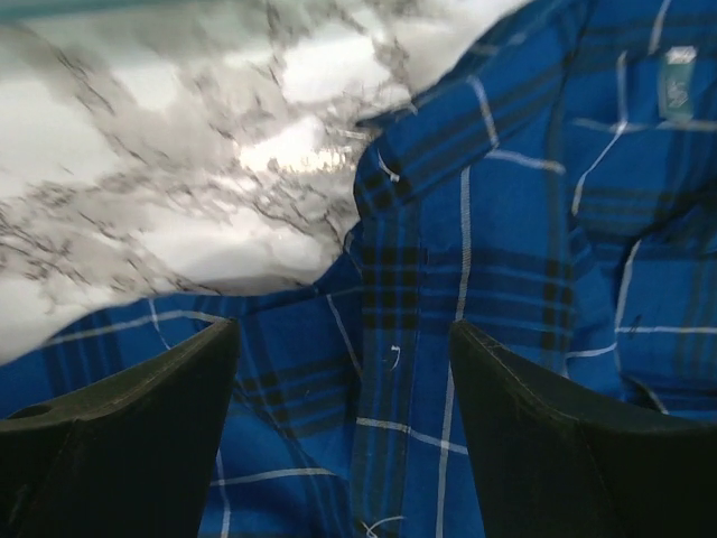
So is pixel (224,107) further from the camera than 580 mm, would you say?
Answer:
Nope.
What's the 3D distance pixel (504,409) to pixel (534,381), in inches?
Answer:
Approx. 0.4 in.
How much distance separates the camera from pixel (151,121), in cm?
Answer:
Approx. 24.5 cm.
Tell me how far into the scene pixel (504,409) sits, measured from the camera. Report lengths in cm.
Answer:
Approx. 9.4 cm.
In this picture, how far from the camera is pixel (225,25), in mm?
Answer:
Approx. 232 mm.
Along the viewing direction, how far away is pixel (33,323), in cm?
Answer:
Approx. 27.7 cm.
